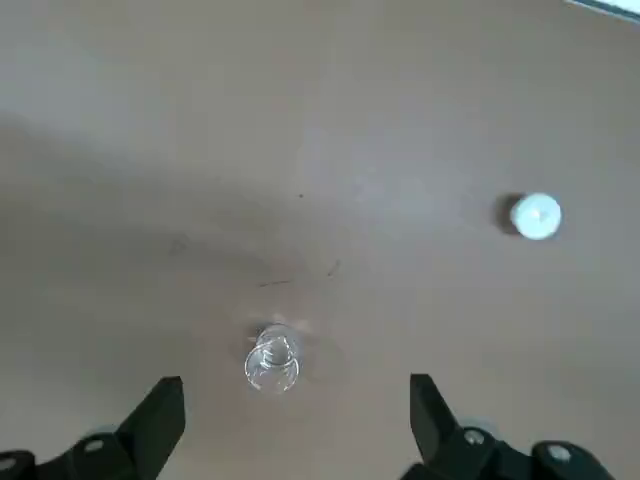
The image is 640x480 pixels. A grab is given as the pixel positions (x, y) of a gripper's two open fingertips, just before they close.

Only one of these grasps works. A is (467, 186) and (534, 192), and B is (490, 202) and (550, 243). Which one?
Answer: B

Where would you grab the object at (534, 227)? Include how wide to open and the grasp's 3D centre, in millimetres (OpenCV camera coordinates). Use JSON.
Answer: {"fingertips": [[520, 245], [529, 186]], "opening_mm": 71, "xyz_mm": [244, -31, 461]}

